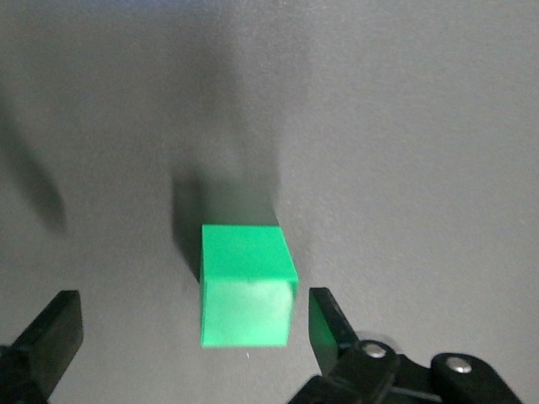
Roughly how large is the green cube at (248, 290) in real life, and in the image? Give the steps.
Real size ≈ 4.8 cm
Edge pixels: (248, 226), (248, 347)
Size in pixels = 347 − 226 = 121 px
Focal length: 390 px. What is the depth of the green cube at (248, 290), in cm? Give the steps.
Distance = focal length × real size ÷ size in pixels = 390 × 4.8 ÷ 121 = 15.5 cm
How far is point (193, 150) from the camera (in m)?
0.15
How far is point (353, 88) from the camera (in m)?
0.14
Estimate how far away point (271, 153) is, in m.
0.15
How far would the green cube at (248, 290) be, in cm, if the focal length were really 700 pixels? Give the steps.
Distance = focal length × real size ÷ size in pixels = 700 × 4.8 ÷ 121 = 27.8 cm
